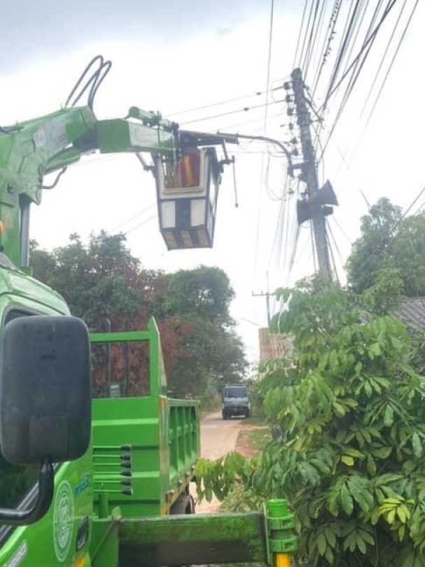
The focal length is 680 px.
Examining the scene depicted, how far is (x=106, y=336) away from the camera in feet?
15.3

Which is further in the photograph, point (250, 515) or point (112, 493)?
point (112, 493)

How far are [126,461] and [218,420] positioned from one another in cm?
3318

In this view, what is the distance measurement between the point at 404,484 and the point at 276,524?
30.7 inches

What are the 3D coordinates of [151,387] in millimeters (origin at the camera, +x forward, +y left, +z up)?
(4406, 395, -671)

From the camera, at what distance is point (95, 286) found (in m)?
17.6

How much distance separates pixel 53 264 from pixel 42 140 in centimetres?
1492

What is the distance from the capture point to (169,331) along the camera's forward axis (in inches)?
872

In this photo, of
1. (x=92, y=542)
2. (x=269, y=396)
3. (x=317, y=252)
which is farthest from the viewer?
(x=317, y=252)

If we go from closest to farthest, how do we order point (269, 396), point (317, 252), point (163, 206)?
1. point (269, 396)
2. point (163, 206)
3. point (317, 252)

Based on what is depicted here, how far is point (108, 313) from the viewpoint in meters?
17.5

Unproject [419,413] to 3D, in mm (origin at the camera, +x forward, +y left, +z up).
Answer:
(3675, -1093, -683)

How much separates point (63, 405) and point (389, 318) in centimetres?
244

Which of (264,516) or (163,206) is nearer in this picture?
(264,516)

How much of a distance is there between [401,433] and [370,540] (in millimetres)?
551

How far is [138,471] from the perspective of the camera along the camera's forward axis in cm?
431

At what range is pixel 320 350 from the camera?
12.5 feet

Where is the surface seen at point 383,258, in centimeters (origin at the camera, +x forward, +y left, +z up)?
(2432, -602, 91)

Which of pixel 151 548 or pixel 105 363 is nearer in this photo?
pixel 151 548

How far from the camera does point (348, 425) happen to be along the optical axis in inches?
146

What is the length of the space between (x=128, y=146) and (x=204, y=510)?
21.1 ft

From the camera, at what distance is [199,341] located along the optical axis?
3382 cm

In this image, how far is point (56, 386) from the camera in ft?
5.34
